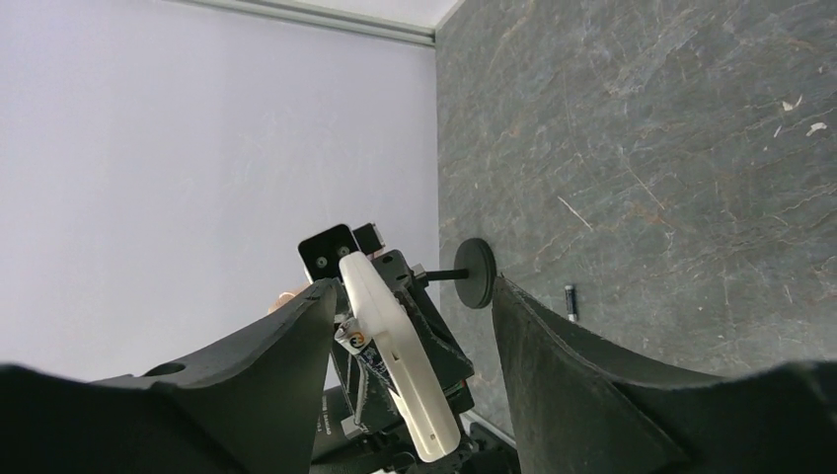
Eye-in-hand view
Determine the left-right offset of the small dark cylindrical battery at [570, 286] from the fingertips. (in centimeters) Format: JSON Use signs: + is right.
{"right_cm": 18.2}
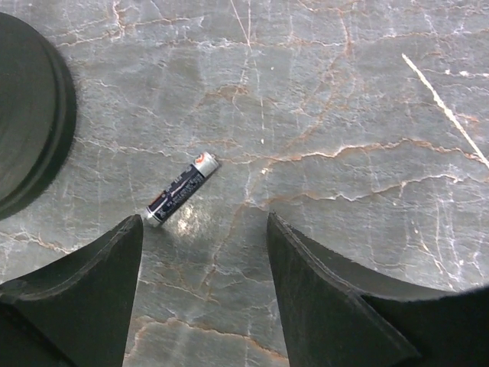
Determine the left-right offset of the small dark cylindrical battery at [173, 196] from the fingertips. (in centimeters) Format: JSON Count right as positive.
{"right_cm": -1.4}
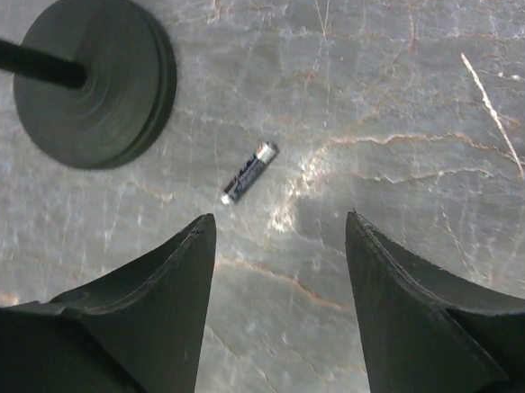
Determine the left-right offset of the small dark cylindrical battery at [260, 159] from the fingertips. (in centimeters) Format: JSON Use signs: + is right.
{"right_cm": -1.1}
